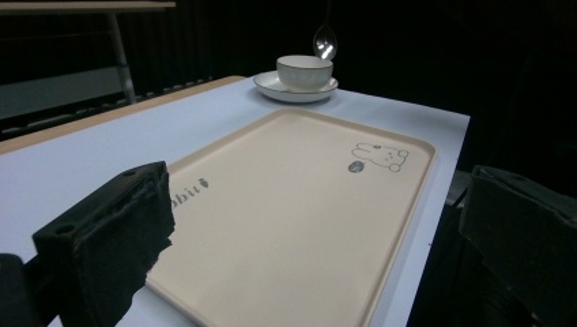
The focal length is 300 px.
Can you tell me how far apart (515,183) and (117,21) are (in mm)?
2173

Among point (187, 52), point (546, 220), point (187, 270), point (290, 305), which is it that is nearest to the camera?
point (546, 220)

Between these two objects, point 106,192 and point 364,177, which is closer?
point 106,192

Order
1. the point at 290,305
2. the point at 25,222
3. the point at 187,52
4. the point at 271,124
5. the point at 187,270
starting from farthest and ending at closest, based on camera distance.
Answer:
the point at 187,52 > the point at 271,124 > the point at 25,222 > the point at 187,270 > the point at 290,305

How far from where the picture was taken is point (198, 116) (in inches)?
20.39

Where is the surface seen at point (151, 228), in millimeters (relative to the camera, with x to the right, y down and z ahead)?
(-37, 17, 79)

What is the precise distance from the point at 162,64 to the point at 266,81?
1.761 metres

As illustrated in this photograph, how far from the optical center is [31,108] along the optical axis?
148.4cm

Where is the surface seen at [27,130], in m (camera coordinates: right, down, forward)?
(-1.518, -0.196, 1.705)

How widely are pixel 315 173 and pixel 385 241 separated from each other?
0.127m

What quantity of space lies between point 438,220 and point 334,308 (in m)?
0.160

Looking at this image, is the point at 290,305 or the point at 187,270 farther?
the point at 187,270

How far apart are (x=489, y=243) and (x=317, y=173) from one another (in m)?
0.290

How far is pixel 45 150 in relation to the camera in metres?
0.397

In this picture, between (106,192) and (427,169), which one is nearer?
(106,192)

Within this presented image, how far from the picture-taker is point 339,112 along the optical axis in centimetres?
56.1

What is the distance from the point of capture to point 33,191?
12.63 inches

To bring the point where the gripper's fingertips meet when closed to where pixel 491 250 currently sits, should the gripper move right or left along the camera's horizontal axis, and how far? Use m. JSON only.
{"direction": "right", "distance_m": 0.046}

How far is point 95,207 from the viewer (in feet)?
0.207

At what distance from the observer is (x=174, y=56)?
2.120m

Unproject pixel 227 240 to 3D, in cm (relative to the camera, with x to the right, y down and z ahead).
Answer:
(-5.5, 6.9, 26.6)

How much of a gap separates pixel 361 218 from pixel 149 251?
251 millimetres

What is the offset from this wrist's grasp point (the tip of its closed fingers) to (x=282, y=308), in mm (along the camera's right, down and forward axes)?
(-14, 96, 98)

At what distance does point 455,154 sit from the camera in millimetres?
428

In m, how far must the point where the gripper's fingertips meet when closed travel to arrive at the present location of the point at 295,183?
0.237

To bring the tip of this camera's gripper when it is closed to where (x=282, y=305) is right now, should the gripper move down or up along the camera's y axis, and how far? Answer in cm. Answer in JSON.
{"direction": "down", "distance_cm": 9.5}

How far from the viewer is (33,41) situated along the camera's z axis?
4.825 ft
